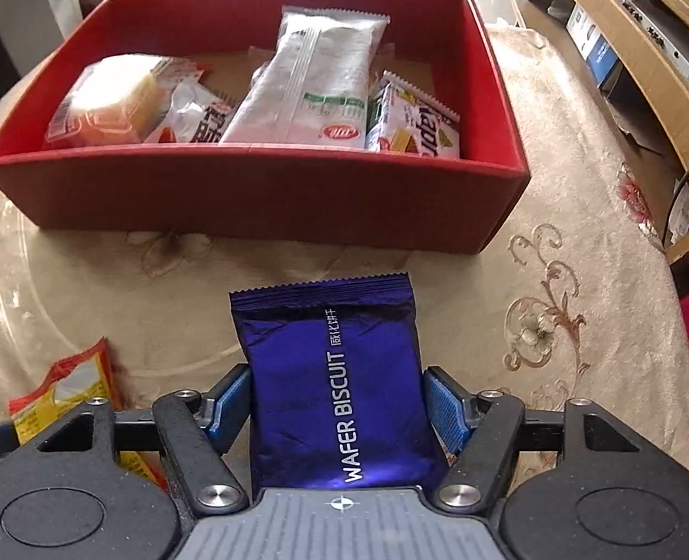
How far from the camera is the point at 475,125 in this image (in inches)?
8.05

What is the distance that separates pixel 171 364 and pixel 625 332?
24.5 centimetres

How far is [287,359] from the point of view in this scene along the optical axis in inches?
5.24

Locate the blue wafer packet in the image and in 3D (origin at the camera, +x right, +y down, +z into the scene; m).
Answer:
(337,392), at (-0.002, 0.036, 0.128)

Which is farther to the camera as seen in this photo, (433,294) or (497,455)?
(433,294)

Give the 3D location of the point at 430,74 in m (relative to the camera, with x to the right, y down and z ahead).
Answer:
(0.063, -0.150, 0.269)

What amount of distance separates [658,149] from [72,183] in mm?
731

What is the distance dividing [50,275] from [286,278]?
14.7 cm

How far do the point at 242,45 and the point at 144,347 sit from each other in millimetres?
231

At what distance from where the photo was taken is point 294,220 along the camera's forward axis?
0.628 ft

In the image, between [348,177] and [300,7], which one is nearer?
[348,177]

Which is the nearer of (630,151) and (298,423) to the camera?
(298,423)

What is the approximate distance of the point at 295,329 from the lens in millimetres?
138

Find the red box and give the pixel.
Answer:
(255, 195)

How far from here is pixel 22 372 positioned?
6.83 inches

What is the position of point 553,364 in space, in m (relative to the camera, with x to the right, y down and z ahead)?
(0.107, 0.043, 0.186)

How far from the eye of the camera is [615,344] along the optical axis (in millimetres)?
190

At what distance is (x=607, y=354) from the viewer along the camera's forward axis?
0.615 ft

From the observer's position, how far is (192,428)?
0.08 meters
